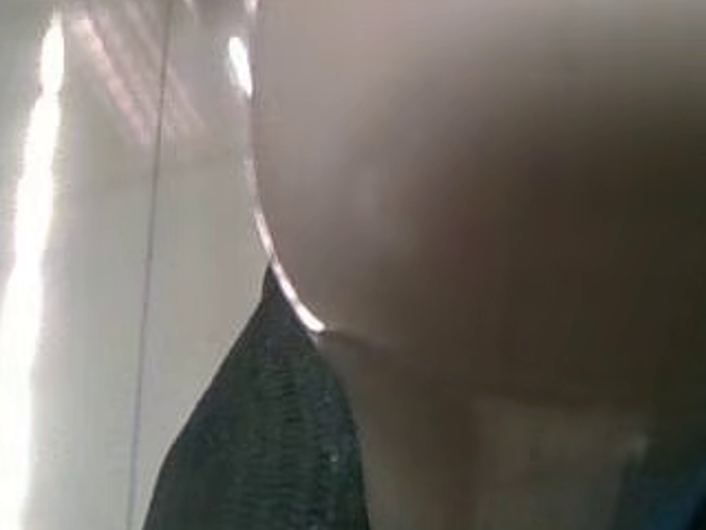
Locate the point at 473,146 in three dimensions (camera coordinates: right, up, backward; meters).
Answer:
(0.008, 0.007, -0.057)

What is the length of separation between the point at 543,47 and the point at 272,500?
33mm

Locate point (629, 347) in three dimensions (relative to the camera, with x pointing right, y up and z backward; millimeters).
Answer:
(18, -5, -60)

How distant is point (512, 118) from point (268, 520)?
29 millimetres

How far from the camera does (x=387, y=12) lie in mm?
60

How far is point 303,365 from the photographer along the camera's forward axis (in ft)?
0.212

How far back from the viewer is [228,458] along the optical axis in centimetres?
6.2

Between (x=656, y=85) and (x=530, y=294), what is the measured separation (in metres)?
0.016

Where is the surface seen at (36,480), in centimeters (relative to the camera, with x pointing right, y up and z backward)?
(-31.5, -21.2, -94.1)

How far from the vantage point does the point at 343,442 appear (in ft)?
0.202

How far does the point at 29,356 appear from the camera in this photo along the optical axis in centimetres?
103.1

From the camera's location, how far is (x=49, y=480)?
3.076 ft

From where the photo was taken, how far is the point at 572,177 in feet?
0.185

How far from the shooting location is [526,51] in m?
0.056

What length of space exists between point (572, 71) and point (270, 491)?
0.033 meters

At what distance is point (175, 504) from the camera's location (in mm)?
62
